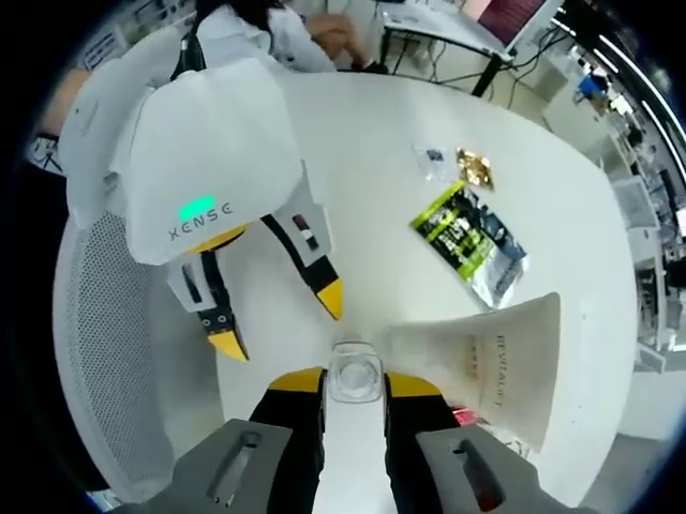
**distance from camera to pixel (411, 330)?**
6.9 inches.

**distance from camera to pixel (528, 265)?**
10.5 inches.

**distance from camera to pixel (404, 168)?**
10.9 inches.

**distance from camera to pixel (523, 298)?**
10.0 inches.

**distance from camera to pixel (467, 331)?**
3.9 inches.

**distance from camera to pixel (346, 275)?**
9.4 inches.

